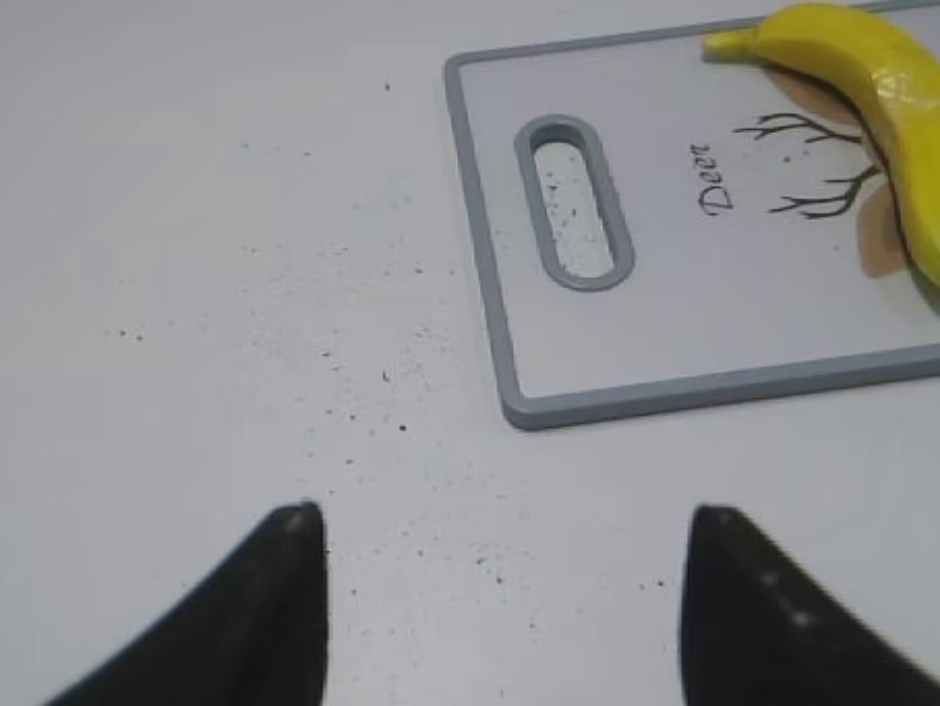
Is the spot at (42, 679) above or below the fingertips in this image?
Below

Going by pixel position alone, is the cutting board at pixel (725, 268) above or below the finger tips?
Above

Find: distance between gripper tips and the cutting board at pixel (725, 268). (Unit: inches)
About 13.6 inches

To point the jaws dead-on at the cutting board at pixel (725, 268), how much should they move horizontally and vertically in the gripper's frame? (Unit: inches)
Right 4.0 inches, then down 2.6 inches

